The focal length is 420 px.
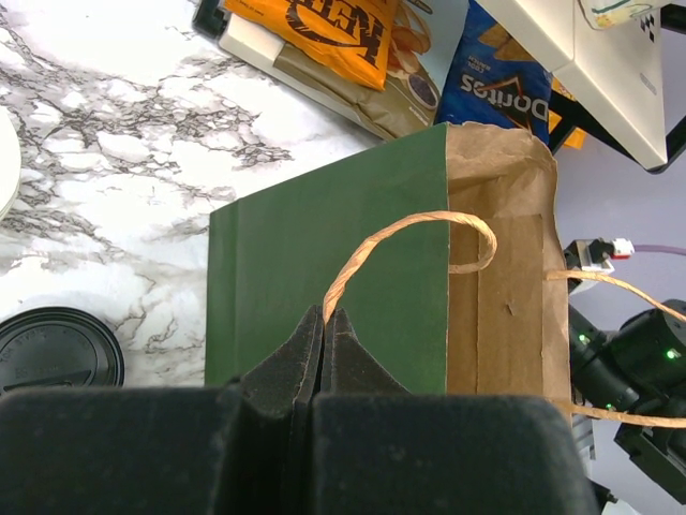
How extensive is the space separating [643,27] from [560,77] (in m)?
0.23

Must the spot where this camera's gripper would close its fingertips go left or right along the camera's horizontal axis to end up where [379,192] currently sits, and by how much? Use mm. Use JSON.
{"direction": "right", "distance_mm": 23}

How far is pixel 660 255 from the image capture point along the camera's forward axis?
2.218 feet

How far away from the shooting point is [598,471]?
30.57 inches

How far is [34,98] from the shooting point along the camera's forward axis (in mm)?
318

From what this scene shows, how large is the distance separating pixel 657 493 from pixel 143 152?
921 mm

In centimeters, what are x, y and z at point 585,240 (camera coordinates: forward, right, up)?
(44.8, 25.8, 2.3)

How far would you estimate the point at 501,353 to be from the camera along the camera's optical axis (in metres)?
0.26

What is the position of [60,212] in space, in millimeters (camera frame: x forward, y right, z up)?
(322, -221, 38)

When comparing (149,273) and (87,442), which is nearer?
(87,442)

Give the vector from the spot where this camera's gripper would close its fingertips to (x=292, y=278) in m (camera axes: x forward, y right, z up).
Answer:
(0.101, -0.026, 0.009)

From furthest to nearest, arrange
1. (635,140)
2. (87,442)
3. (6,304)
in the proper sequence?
(635,140)
(6,304)
(87,442)

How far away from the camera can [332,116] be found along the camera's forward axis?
49.1cm

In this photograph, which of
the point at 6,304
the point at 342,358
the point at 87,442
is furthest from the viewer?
the point at 6,304

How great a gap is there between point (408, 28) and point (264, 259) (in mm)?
364

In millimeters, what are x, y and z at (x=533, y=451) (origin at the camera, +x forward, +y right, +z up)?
(31, 14, -14)

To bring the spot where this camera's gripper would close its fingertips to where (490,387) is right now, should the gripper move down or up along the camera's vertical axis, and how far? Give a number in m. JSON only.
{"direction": "down", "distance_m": 0.058}

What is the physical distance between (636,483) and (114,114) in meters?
0.95

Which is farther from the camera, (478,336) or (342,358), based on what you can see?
(478,336)

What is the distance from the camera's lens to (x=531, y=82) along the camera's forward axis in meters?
0.59

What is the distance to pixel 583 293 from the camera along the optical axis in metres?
0.78

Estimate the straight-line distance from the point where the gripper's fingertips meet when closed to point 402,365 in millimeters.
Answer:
54

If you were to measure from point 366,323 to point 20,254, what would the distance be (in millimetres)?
273

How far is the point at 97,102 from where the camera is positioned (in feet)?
1.13

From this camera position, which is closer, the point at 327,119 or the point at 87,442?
the point at 87,442

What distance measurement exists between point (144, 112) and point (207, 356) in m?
0.22

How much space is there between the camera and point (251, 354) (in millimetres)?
281
